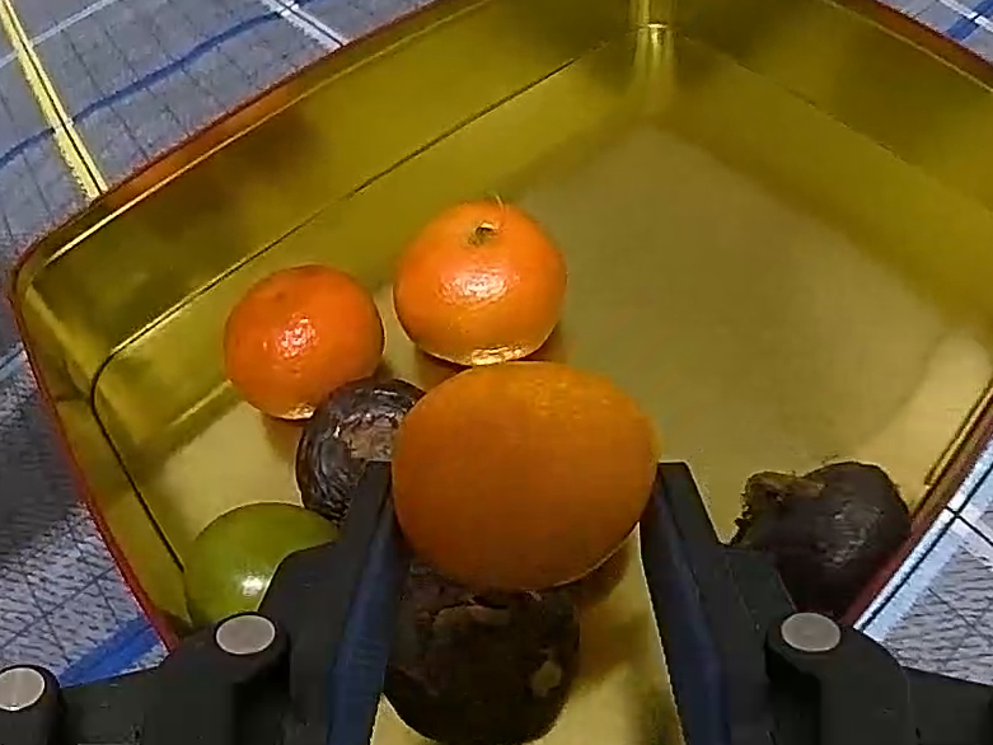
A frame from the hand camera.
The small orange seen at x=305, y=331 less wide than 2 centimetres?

No.

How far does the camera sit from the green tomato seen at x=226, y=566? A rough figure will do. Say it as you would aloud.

Thirteen centimetres.

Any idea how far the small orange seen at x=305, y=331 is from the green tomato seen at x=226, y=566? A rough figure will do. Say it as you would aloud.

Six centimetres.

